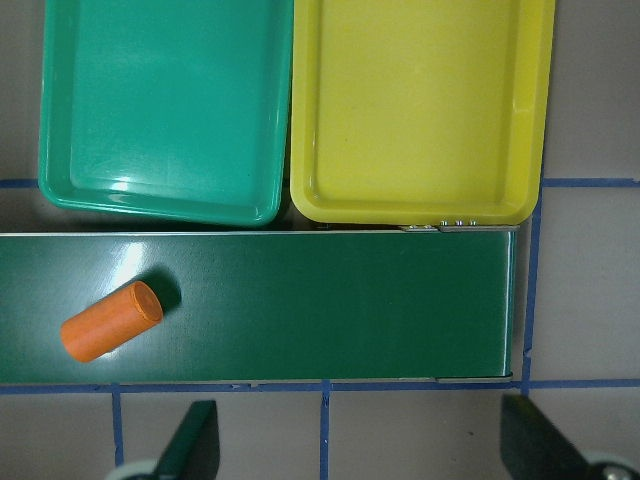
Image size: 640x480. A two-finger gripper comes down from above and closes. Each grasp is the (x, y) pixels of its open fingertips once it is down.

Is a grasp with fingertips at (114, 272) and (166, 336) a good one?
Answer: Yes

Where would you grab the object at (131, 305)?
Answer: [[92, 291], [133, 350]]

